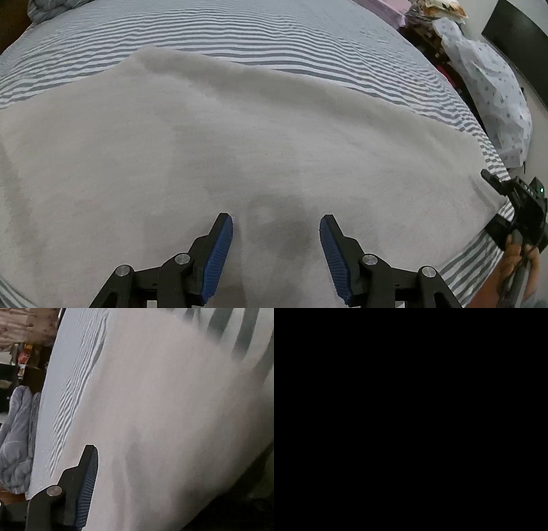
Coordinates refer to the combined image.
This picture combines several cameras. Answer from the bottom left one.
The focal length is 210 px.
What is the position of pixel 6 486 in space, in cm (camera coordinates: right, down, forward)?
(-96.8, 52.9, 127.5)

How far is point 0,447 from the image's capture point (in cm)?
113.4

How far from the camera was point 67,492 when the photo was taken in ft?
0.28

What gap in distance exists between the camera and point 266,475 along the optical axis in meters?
0.07

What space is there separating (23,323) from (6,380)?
1248mm

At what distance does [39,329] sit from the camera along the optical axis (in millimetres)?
2904

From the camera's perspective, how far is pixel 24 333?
286.6cm

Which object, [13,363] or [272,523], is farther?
[13,363]

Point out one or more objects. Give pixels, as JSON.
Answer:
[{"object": "pants", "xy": [161, 388]}]

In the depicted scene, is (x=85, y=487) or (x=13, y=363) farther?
(x=13, y=363)

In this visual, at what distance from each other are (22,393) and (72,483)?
5.746 ft

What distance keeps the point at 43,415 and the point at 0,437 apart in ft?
1.78

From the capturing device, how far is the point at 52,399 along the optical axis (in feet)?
2.21

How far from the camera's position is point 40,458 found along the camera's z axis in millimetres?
785

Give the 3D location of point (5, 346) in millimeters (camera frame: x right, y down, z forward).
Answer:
(-2262, -1215, 2877)

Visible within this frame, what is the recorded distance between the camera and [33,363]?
2703mm

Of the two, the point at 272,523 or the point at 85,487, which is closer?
the point at 272,523
